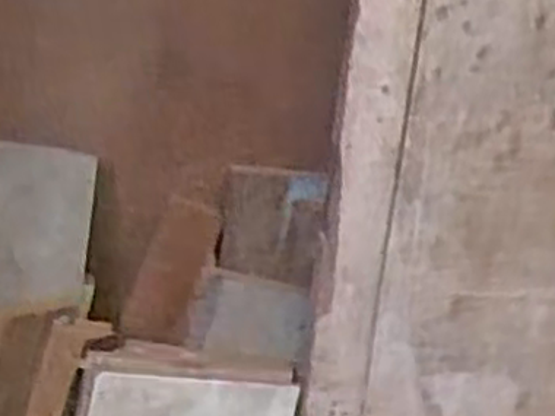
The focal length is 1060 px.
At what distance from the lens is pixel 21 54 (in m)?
1.214

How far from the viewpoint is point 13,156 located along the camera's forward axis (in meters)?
1.186

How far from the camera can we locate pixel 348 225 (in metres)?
1.106

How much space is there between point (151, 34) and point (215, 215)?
0.755 ft

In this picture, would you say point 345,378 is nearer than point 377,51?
No

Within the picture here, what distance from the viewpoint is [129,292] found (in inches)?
51.11

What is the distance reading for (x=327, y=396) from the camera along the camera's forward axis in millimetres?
1177

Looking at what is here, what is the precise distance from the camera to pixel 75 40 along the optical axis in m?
1.207

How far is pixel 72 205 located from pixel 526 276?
1.718 ft

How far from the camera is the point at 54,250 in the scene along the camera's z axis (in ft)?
4.008

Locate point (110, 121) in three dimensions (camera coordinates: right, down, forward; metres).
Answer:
(-0.207, -0.106, 1.309)

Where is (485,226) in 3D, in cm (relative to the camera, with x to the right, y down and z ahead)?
(21.7, 2.0, 111.5)

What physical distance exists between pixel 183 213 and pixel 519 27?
18.37 inches

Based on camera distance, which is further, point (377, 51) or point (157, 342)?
point (157, 342)

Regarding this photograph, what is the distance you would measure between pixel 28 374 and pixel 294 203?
0.369m

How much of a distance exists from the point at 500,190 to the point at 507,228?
0.044 meters

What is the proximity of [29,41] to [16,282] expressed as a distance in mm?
272

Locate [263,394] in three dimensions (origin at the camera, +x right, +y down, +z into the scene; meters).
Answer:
(-0.015, 0.205, 1.166)

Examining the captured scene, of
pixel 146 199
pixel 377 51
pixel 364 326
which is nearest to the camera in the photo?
pixel 377 51

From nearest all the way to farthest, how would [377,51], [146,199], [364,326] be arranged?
[377,51], [364,326], [146,199]

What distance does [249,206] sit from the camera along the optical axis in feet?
4.168

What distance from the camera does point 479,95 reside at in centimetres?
106.0
